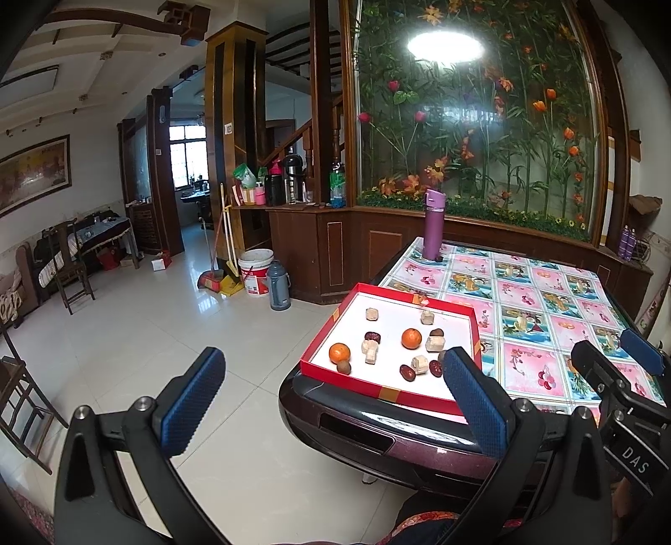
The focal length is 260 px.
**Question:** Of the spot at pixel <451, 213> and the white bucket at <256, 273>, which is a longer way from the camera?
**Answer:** The white bucket at <256, 273> is the more distant one.

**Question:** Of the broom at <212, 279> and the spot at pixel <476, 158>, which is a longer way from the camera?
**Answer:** The broom at <212, 279> is the more distant one.

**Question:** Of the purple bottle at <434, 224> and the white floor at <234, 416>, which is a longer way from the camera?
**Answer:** The white floor is the more distant one.

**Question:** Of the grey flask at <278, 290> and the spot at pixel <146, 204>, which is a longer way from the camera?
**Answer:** The spot at pixel <146, 204> is the more distant one.

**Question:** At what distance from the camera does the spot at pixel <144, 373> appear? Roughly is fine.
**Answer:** Approximately 119 centimetres.

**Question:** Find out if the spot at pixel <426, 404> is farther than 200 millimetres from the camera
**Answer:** yes

